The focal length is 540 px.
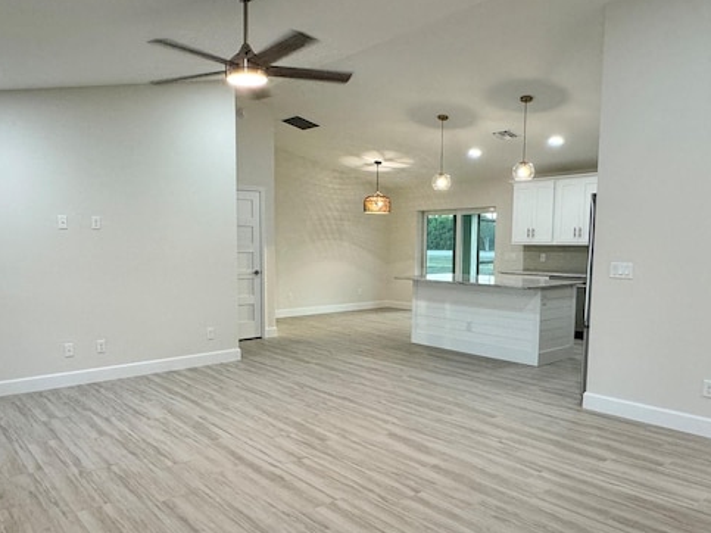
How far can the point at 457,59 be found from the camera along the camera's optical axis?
547cm

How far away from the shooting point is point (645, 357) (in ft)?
13.5

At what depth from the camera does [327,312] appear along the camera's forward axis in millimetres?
10430

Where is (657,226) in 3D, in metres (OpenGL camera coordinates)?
(2.13, 0.28, -4.06)

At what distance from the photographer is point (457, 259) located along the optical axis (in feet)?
35.0

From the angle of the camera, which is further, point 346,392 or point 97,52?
point 346,392

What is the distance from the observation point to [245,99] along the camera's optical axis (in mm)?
7094

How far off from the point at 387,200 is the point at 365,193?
1.30 m

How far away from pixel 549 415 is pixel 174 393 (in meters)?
3.14

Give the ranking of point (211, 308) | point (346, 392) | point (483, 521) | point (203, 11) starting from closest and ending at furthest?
point (483, 521) → point (203, 11) → point (346, 392) → point (211, 308)

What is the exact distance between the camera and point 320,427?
3.88m

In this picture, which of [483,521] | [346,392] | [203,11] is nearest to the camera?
[483,521]

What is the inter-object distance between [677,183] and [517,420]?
6.56 feet

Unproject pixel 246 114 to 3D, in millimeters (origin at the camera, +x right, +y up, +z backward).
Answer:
(-1502, 2072, -7477)

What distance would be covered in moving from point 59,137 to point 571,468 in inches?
192

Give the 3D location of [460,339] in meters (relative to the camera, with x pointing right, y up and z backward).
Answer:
(1.26, -0.90, -6.71)

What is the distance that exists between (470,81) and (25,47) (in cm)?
423

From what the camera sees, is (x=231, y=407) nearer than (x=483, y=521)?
No

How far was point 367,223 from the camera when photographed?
1118 cm

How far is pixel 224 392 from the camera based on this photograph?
15.7ft

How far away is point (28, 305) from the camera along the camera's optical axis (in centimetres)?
467

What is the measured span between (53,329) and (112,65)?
2388mm

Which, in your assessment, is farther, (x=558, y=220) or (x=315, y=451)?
(x=558, y=220)
